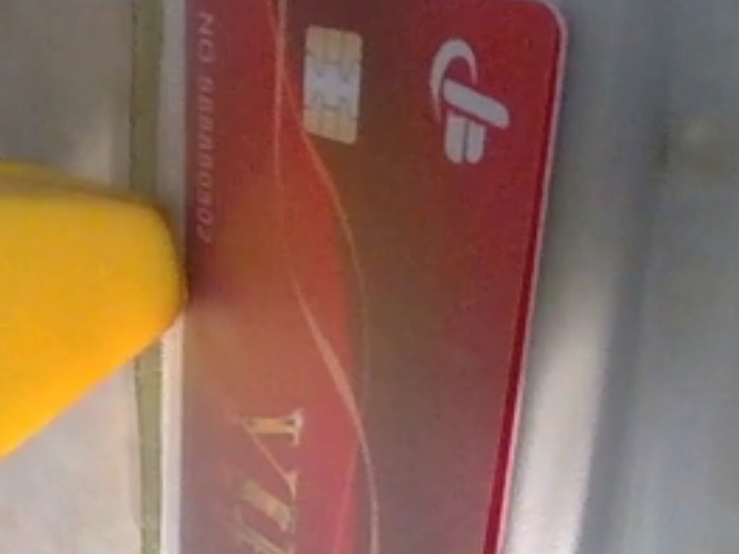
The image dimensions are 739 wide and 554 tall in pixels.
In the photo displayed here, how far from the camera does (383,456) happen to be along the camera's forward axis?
0.380 ft

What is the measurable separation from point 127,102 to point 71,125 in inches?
0.58

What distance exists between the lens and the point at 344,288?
114 millimetres

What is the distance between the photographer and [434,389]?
0.109m

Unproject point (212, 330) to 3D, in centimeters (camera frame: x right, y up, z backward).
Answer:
(-1.9, -0.7, -13.3)

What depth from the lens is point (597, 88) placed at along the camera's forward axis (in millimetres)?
93

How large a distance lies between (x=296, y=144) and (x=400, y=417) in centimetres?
3.0

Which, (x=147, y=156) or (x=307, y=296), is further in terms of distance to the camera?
(x=147, y=156)

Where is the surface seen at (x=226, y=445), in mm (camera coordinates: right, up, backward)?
(-18, -21, -136)

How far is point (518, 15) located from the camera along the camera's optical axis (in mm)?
94

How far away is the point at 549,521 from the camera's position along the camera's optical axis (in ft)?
0.345

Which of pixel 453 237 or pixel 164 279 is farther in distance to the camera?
pixel 164 279

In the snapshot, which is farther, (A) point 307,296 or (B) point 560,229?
(A) point 307,296

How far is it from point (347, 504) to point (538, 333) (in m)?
0.033

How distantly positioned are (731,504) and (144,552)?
10.3 centimetres

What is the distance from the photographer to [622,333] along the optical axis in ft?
0.324

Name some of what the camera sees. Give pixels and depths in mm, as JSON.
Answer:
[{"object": "red VIP credit card", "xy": [375, 352], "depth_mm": 113}]

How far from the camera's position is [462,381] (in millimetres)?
106
